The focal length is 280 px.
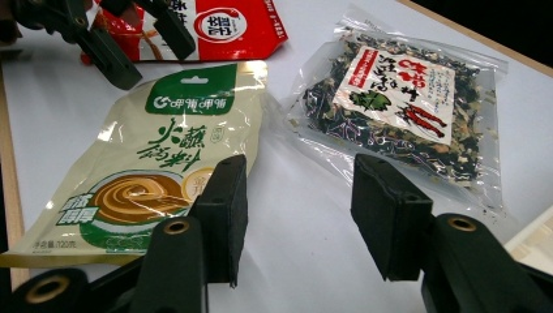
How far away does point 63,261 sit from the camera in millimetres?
150

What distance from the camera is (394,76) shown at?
0.901ft

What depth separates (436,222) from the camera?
0.224 feet

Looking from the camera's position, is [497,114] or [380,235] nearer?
[380,235]

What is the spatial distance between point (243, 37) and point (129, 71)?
160 mm

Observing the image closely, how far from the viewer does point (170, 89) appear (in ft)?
0.784

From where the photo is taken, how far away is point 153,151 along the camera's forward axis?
20.8cm

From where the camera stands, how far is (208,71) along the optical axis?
243 millimetres

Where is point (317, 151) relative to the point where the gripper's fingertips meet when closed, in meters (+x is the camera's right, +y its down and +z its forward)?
(0.022, -0.010, 0.098)

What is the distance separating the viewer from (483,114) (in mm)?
252

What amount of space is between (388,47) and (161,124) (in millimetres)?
254

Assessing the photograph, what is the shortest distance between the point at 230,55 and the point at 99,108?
0.137 m

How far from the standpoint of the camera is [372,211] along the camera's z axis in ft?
0.279

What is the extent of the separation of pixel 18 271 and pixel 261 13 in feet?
1.113

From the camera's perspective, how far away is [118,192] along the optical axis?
16.7 centimetres

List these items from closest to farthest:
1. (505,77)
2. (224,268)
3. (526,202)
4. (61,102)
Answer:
(224,268) < (526,202) < (61,102) < (505,77)

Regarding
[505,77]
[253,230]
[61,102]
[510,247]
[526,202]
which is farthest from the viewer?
[505,77]

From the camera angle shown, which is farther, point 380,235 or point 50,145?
point 50,145

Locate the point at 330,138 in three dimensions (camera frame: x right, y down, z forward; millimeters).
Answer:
(42, -14, 221)

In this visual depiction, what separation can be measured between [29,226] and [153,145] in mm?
88

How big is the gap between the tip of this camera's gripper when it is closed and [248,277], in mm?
83

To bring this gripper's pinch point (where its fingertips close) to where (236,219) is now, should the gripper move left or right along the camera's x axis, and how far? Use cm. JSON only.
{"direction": "left", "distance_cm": 2.0}

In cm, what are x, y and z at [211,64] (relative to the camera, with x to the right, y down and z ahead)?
(-6.7, -9.5, 29.4)

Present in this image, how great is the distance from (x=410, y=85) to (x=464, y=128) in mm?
61

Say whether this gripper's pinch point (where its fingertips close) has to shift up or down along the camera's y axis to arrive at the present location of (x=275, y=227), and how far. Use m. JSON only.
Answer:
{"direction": "down", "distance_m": 0.039}

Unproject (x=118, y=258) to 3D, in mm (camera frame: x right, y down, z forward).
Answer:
(-84, 55, 151)

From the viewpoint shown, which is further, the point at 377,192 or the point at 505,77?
the point at 505,77
